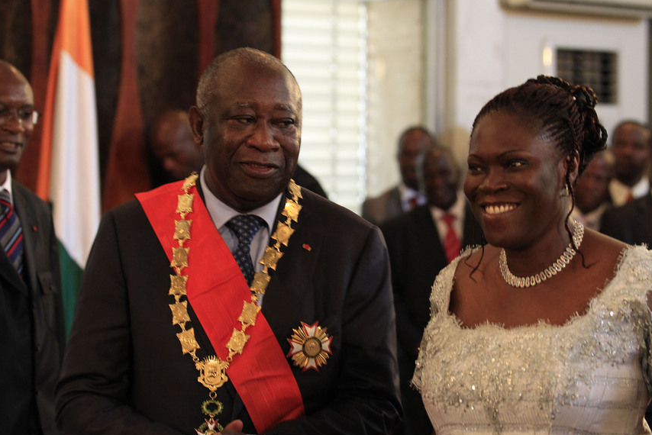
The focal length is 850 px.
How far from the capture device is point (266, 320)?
6.14 feet

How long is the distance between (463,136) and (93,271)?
408 centimetres

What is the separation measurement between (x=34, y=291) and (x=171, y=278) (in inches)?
52.3

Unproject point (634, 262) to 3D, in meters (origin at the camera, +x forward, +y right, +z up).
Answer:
(1.83, 0.67, -0.10)

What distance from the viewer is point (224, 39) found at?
503 cm

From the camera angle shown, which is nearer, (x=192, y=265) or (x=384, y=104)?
(x=192, y=265)

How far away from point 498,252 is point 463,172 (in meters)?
3.53

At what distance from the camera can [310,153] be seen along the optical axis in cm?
598

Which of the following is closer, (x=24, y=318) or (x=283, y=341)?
(x=283, y=341)

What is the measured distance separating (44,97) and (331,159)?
221 centimetres

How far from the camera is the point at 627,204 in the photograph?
13.0 feet

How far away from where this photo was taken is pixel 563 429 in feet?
5.82

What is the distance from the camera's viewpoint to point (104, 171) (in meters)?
4.64

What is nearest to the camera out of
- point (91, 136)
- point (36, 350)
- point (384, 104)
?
point (36, 350)

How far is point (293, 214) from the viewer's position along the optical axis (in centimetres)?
198

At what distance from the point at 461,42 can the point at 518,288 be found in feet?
13.4

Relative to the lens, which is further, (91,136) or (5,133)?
(91,136)

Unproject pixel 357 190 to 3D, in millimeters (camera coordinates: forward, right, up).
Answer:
(6095, 227, 194)

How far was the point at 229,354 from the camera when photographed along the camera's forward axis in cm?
185

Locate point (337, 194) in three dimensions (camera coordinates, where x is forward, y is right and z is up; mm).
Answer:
(6074, 85, 166)

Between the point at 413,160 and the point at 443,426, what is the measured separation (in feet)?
10.8

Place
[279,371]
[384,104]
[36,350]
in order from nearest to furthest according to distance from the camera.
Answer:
[279,371], [36,350], [384,104]

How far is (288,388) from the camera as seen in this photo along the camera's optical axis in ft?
6.07
